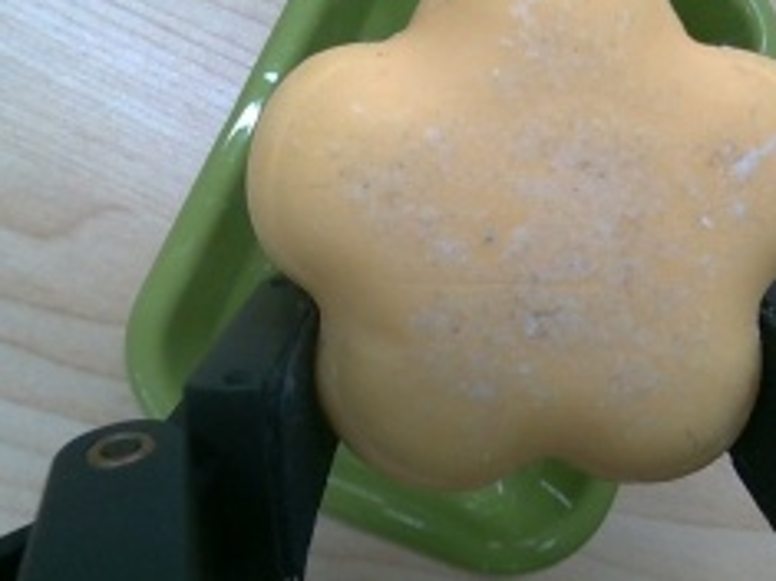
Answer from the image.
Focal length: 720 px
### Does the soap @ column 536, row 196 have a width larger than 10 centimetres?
No

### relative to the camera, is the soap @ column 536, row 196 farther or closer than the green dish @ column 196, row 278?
Closer

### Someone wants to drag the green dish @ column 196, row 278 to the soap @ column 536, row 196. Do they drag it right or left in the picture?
Right

